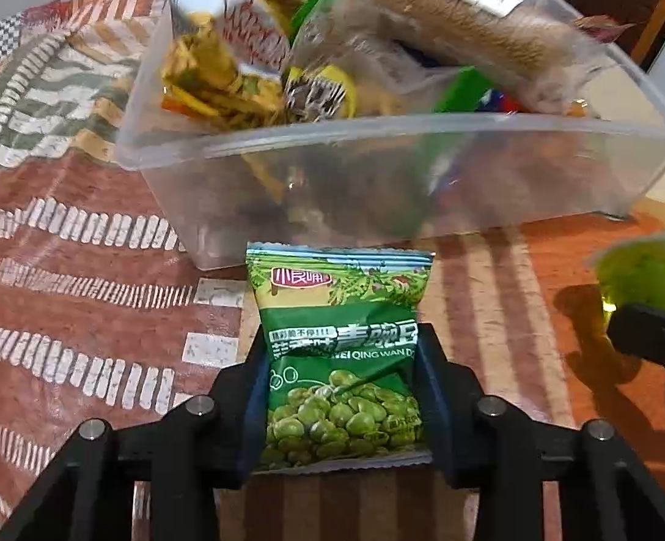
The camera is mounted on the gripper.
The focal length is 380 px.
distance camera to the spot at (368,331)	10.5 centimetres
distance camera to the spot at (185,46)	7.8 centimetres
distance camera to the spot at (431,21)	11.4 centimetres
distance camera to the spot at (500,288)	15.0 centimetres
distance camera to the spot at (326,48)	11.9 centimetres
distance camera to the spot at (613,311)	10.0 centimetres
